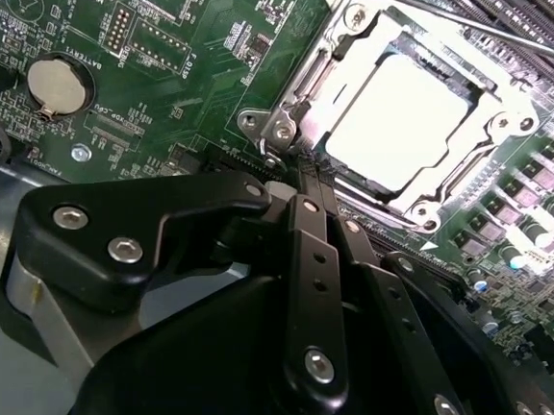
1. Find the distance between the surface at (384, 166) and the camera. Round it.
15 centimeters from the camera.
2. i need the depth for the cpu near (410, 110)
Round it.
It's about 14 centimeters away.
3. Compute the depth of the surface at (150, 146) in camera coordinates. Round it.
Around 15 centimeters.
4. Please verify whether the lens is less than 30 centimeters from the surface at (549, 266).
yes
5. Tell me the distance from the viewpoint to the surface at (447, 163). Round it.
15 centimeters, roughly.
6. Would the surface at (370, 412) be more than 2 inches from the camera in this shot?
yes
